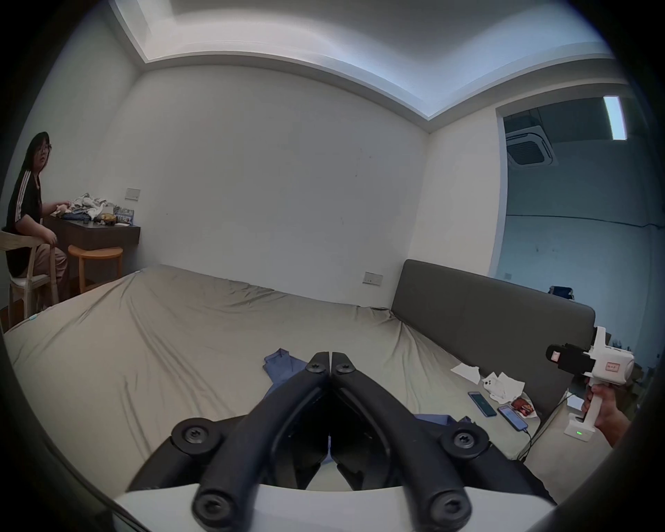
greater camera distance (the surface at (300, 405), the surface at (406, 376)): the surface at (406, 376)
lens-to-surface at (226, 243) distance: 1290 millimeters
the surface at (265, 167) depth value: 1272 millimeters
depth to the surface at (356, 200): 1498 millimeters
